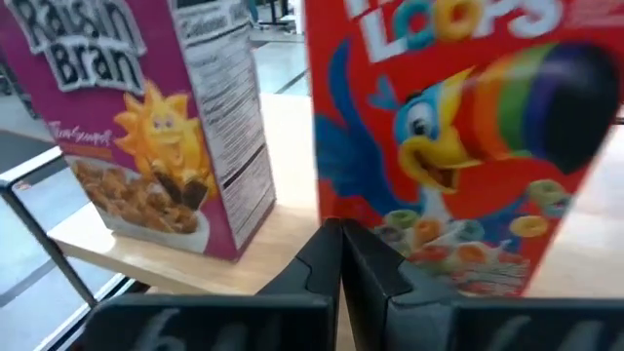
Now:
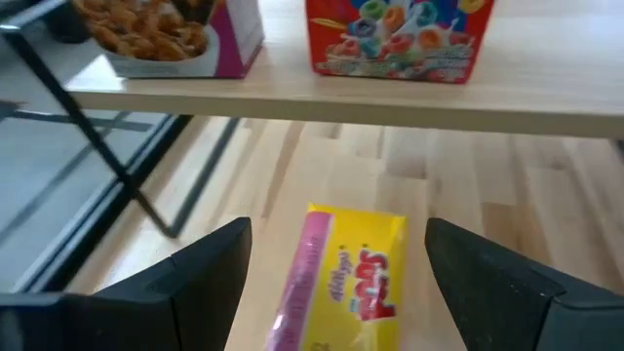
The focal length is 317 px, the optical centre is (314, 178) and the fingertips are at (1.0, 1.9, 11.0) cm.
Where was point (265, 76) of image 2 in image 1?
[263, 262]
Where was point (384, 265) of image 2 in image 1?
out of view
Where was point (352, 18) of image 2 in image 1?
[374, 222]
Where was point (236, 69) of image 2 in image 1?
[228, 253]
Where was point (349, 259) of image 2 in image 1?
out of view
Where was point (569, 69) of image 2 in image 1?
out of view
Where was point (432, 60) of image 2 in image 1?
[475, 274]
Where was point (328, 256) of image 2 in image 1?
out of view
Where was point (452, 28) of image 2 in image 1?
[502, 248]
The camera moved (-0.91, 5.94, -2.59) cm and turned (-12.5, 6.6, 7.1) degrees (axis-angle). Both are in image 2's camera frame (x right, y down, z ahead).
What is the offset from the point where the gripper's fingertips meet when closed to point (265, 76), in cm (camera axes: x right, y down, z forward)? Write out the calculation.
Same point in image 1: (263, 262)
Lens distortion: small
Without the rotation = (263, 262) rotated by (12.5, -6.6, -7.1) degrees = (234, 200)
Disparity in y = 200 − 76 = 124 px
Pixels from centre = 200 − 178 = 22 px
Depth = (focal length × move down − pixels from centre × move ahead) ÷ disparity = (317 × 5.94 − 22 × (-2.59)) ÷ 124 = (1882.98 − (-56.98)) ÷ 124 = 1939.96 ÷ 124 = 15.6 cm
Right of the camera = (x − centre x) × depth ÷ focal length = (265 − 314) × 15.6 ÷ 317 = -2.4 cm
Down from the camera = (y − centre y) × depth ÷ focal length = (76 − 178) × 15.6 ÷ 317 = -5.0 cm
Offset = (right, down, depth) − fingertips = (-2.4, -5.0, 15.6) − (1.0, 1.9, 11.0) = (-3.4, -6.9, 4.6) cm
Would closing now pinch that exact spot? no
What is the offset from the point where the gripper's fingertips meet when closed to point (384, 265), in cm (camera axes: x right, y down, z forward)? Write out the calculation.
Same point in image 1: out of view, so can't triangulate
Depth by eye ≈ 11.3 cm
Right of the camera = (x − centre x) × depth ÷ focal length = (384 − 314) × 11.3 ÷ 317 = 2.5 cm
Down from the camera = (y − centre y) × depth ÷ focal length = (265 − 178) × 11.3 ÷ 317 = 3.1 cm
Offset = (right, down, depth) − fingertips = (2.5, 3.1, 11.3) − (1.0, 1.9, 11.0) = (1.5, 1.2, 0.3) cm
Would closing now pinch that exact spot? maybe
